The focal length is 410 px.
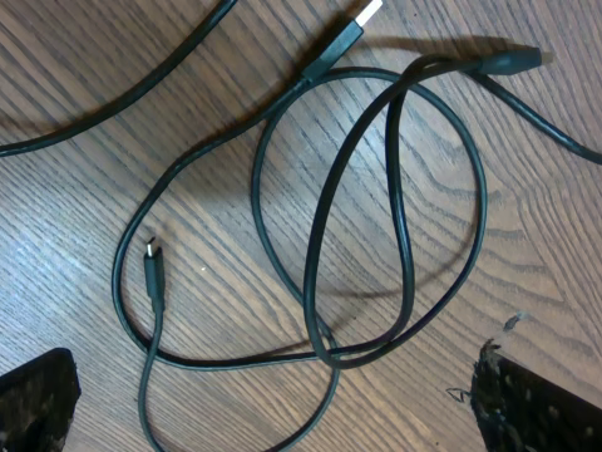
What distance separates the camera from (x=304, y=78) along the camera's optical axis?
0.168 m

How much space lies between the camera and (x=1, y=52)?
0.157 m

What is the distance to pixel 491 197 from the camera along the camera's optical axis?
221 mm

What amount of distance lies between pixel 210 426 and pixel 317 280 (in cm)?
12.1

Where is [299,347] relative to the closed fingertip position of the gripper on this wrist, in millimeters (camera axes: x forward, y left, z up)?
(144, -5, -37)

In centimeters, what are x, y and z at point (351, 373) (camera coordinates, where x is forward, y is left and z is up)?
(25.4, -3.1, -9.1)

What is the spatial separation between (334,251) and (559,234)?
0.131 m

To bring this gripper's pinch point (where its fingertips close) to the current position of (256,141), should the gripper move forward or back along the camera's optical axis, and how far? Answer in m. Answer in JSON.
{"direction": "forward", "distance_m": 0.093}

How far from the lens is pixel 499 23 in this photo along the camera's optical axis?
185mm

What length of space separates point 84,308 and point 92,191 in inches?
2.56

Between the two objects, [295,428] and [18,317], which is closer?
[18,317]

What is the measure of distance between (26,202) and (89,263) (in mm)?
40

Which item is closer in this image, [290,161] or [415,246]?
[290,161]

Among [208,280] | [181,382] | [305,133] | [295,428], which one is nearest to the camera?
[305,133]

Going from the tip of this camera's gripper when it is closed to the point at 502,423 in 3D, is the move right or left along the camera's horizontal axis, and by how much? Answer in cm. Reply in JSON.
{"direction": "right", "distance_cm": 4.8}

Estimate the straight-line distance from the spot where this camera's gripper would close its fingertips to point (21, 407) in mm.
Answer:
51

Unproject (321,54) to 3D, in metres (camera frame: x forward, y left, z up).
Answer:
(0.163, -0.008, 0.068)

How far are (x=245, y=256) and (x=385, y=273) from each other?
0.258ft

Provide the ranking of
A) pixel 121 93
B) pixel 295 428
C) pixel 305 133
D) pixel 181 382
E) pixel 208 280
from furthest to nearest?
pixel 295 428
pixel 181 382
pixel 208 280
pixel 305 133
pixel 121 93

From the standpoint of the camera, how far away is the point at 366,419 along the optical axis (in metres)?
0.273

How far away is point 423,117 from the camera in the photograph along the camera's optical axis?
0.645 feet

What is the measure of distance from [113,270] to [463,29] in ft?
0.652

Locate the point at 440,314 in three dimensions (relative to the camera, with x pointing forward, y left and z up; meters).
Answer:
(0.247, -0.083, -0.053)

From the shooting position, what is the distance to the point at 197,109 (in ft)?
0.583

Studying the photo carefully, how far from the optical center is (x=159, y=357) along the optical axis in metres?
0.224

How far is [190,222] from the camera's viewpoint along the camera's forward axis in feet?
0.650

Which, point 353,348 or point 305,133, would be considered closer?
point 305,133
